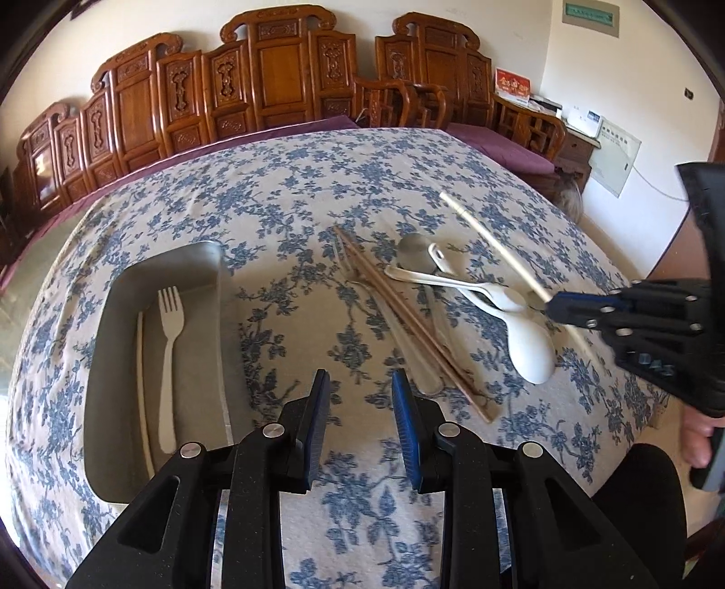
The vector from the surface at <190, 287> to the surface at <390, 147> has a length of 48 cm.
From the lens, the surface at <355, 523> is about 14 cm away.
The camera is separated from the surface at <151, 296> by 22 cm.
